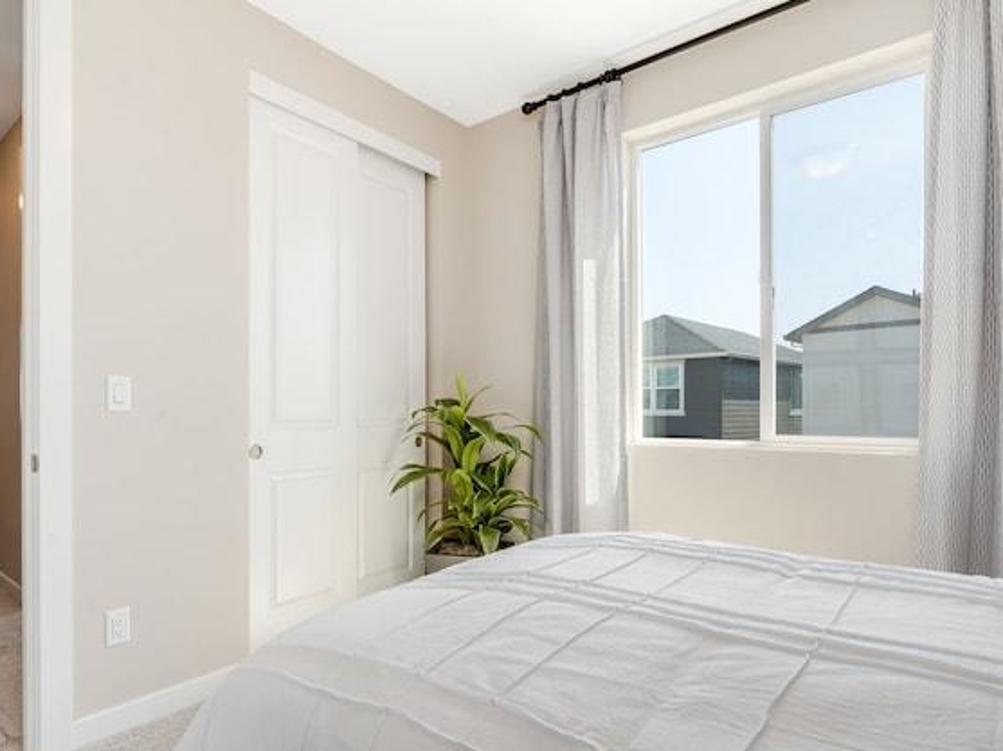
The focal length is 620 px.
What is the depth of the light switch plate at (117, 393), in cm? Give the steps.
Endpoints: (119, 375), (119, 411)
Actual size ≈ 11.8 cm
Size in the image = 411 - 375 = 36 px
Depth = focal length · actual size / size in the image = 620 · 11.8 / 36 = 203.2 cm
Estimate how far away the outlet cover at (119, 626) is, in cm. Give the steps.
Endpoints: (118, 608), (118, 645)
Actual size ≈ 12.0 cm
Size in the image = 645 - 608 = 37 px
Depth = focal length · actual size / size in the image = 620 · 12.0 / 37 = 201.1 cm
